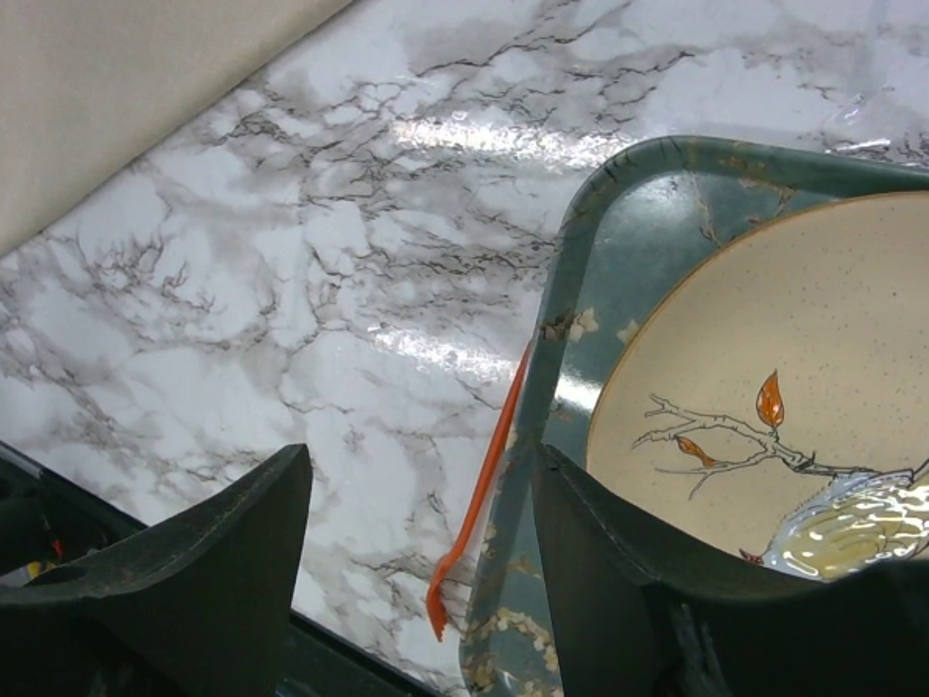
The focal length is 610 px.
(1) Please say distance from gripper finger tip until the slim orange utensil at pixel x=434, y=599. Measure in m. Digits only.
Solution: 0.217
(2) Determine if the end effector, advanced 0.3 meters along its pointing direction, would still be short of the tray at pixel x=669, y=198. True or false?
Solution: false
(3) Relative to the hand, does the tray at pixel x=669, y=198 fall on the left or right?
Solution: right
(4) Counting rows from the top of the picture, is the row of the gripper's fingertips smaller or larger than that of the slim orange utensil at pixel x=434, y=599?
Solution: smaller
